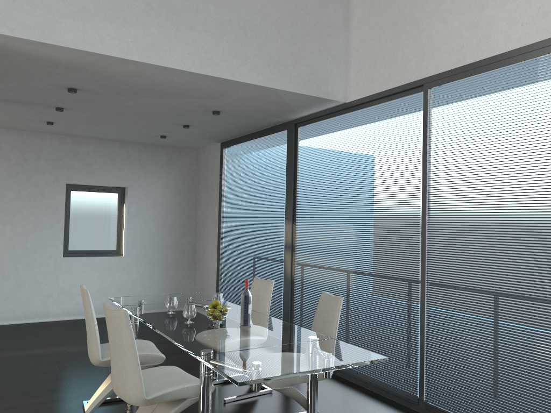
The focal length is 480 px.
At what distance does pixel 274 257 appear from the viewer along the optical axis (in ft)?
19.0

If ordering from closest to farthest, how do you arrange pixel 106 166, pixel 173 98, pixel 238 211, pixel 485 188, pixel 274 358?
pixel 274 358
pixel 485 188
pixel 173 98
pixel 238 211
pixel 106 166

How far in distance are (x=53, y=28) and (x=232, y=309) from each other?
8.35 ft

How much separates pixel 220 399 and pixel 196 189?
4587 mm

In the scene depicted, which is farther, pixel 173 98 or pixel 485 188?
pixel 173 98

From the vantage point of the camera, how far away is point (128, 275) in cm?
744

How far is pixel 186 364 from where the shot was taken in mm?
4933

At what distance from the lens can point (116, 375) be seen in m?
2.85

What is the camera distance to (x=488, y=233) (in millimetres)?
3346

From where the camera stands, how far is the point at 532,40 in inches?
123

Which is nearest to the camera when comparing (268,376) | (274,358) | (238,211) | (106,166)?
(268,376)

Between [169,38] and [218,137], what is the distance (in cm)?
306

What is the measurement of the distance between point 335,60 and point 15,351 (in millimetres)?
4625

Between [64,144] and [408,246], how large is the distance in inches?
210

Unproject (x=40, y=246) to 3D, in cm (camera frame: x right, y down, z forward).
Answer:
(-335, 57, 681)

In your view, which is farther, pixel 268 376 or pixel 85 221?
pixel 85 221

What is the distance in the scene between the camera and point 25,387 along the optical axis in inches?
162

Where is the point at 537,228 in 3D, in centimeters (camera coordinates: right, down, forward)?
(168, 14, 306)

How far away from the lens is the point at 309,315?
5.13 m

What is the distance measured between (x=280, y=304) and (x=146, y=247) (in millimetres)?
2920

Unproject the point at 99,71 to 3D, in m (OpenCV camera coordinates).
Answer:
(-1.47, -1.12, 3.97)

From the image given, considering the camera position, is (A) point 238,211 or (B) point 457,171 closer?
(B) point 457,171

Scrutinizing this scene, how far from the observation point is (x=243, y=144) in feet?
21.9
